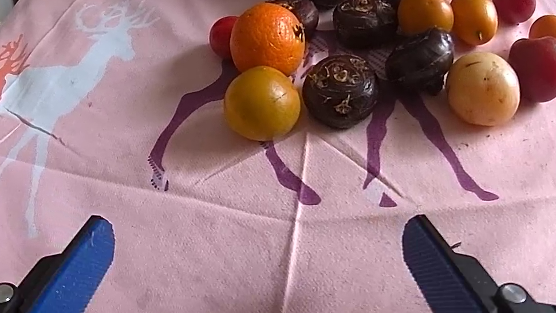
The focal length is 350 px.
### When you look at this photo, can you tell me which of the two, the small red tomato seen at <219, 38> or the dark brown fruit seen at <340, 87>, is positioned farther away from the camera that took it?
The small red tomato

### Distance from the dark brown fruit seen at <340, 87> to the small red tomato seen at <219, 38>?
Roughly 8.8 centimetres

### What width must the gripper clear to close on the dark brown fruit seen at <340, 87>?
Roughly 4.1 centimetres

